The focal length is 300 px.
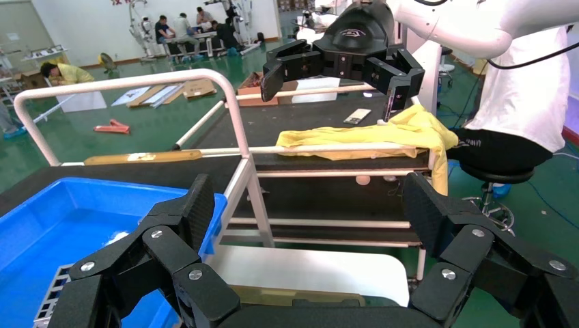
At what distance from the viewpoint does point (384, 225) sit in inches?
49.57

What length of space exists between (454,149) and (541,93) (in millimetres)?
420

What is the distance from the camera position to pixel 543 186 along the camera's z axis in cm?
217.2

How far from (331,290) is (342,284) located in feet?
0.102

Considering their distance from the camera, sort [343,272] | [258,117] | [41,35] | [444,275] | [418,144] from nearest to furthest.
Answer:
[444,275]
[343,272]
[418,144]
[258,117]
[41,35]

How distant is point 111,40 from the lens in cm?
609.2

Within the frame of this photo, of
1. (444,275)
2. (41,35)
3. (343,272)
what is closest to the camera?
(444,275)

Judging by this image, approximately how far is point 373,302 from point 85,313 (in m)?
0.703

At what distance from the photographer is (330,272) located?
745 mm

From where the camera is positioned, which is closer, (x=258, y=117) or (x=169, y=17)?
(x=258, y=117)

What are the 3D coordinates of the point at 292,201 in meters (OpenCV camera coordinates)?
(0.012, 0.164, 1.456)

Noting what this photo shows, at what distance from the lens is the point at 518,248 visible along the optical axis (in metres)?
0.097

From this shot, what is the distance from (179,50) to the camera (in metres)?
6.118

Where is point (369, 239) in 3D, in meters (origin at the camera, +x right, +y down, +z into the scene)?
(0.338, 0.307, 1.270)

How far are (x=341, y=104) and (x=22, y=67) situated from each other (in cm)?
637.6

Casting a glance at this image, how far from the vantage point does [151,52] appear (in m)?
6.264

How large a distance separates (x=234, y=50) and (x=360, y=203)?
552.3cm

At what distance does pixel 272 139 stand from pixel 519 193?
75.01 inches

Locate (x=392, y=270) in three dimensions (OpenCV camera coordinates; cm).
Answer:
(25.6, 25.9, 74.3)

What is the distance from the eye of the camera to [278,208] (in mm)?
1431

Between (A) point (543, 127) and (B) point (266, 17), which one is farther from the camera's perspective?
(B) point (266, 17)

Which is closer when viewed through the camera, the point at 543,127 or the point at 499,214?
the point at 543,127

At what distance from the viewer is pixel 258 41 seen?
630.8 centimetres
